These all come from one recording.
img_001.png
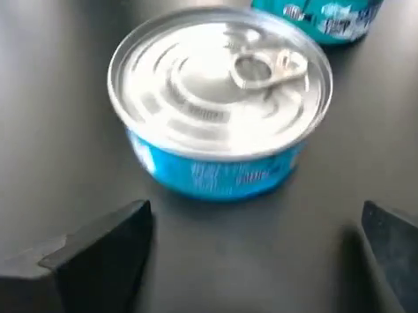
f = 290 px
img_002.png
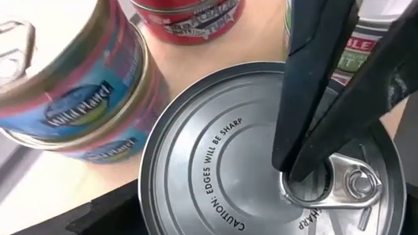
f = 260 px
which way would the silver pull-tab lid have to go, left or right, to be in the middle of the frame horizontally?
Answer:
right
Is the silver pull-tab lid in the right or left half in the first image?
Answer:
right
